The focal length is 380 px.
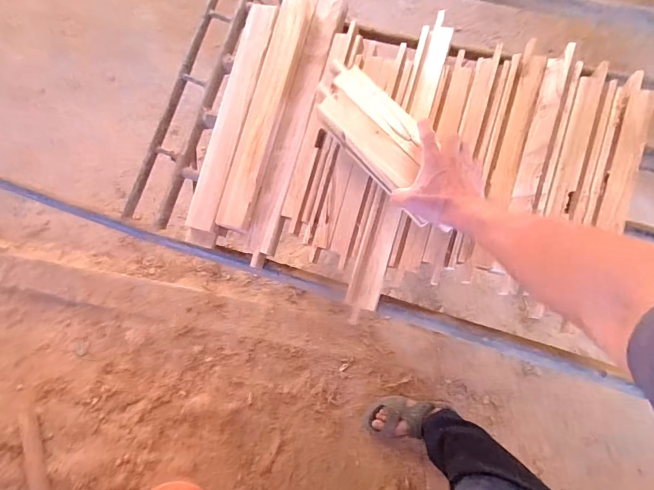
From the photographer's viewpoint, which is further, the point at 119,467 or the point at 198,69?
the point at 119,467

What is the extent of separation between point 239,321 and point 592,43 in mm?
1331

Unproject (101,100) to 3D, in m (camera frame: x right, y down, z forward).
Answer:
(-0.776, -0.495, 1.302)

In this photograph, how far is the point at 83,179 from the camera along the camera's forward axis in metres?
1.262

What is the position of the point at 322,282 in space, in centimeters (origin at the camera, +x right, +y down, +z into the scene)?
(-1.0, 6.9, 68.3)

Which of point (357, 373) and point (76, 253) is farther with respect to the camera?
point (76, 253)

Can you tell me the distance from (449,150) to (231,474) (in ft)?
3.598

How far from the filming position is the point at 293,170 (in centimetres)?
68.3

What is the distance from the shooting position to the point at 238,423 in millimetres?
1097

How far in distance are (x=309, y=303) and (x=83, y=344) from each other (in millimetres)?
745

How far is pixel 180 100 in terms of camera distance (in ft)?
2.625

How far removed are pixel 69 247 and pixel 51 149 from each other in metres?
0.341

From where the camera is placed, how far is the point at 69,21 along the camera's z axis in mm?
1271

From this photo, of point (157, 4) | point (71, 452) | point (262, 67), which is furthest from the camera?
point (157, 4)

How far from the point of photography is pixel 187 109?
795 millimetres

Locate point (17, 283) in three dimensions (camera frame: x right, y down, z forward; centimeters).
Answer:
(-107.0, 13.3, 125.2)

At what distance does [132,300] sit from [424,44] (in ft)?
3.581

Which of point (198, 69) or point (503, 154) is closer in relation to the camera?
point (503, 154)

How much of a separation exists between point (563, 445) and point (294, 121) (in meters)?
1.158

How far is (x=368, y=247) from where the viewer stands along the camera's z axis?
2.090ft

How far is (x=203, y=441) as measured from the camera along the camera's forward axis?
1.133 m

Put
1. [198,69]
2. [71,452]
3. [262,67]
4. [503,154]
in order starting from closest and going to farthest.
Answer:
[503,154]
[262,67]
[198,69]
[71,452]

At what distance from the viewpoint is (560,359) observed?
58.7 cm
